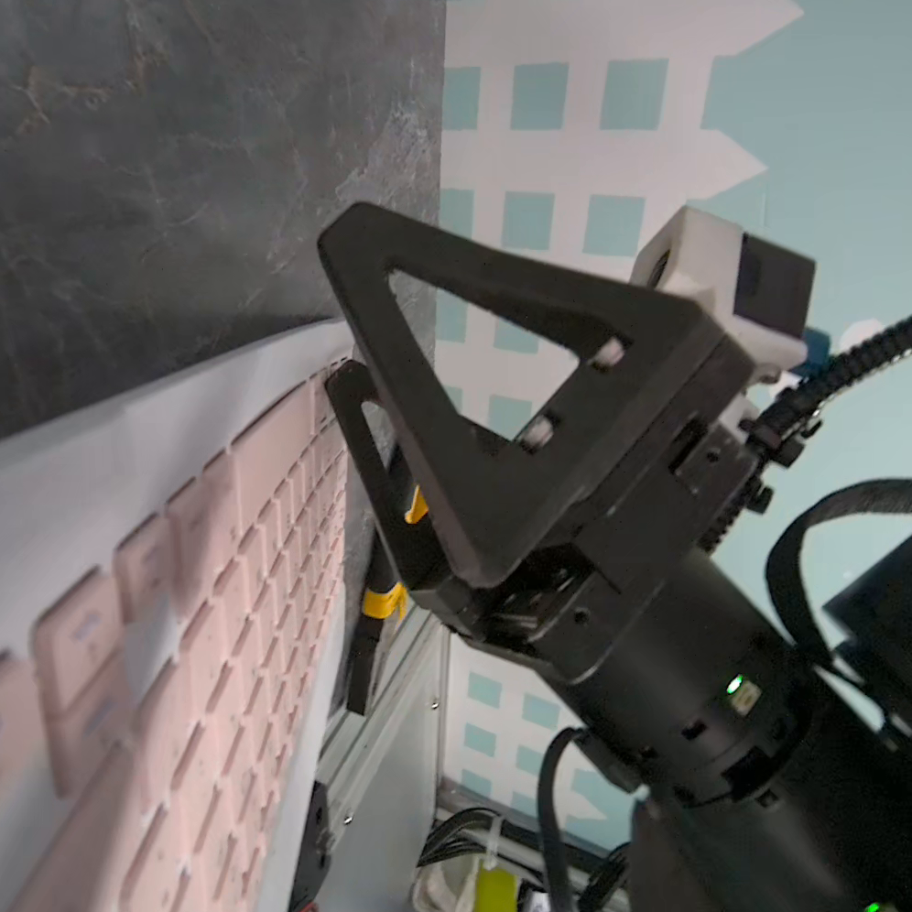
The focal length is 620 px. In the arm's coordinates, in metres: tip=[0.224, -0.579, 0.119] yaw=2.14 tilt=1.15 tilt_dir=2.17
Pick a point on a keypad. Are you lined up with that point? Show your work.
Keypad: pixel (220, 672)
Where the gripper would land if lowered vertically: (382, 829)
Gap right in the image ≈ 0.017 m, ignoring height (the point only appears left of the landing spot because of the viewpoint)
Gap up in the image ≈ -0.001 m
Image right, in the arm's axes = (cos(yaw), sin(yaw)) = (cos(2.14), sin(2.14)) = (-0.539, 0.842)
Image up, in the arm's axes = (-sin(yaw), cos(yaw)) = (-0.842, -0.539)
Move = gap right × image right + gap up × image up = 0.017 × (-0.539, 0.842) + (-0.001) × (-0.842, -0.539) = (-0.008, 0.015) m
Goal = tip + move = (0.224, -0.579) + (-0.008, 0.015) = (0.216, -0.564) m
Distance to move = √((-0.008)² + 0.015²) = 0.017 m
Lined up (within 0.02 m)? 0.017 < 0.02, so yes
